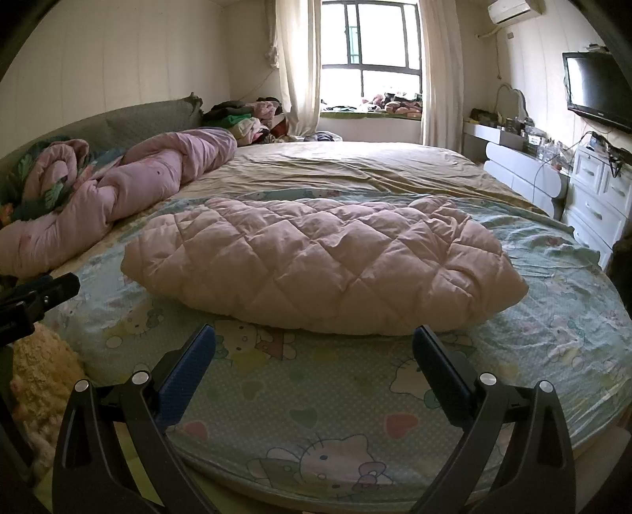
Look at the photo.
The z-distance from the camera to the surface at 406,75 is 2489 mm.
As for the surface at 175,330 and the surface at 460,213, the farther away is the surface at 460,213.
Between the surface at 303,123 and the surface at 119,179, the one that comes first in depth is the surface at 119,179.
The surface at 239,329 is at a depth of 309 mm.
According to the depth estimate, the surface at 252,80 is 2370 mm from the camera.
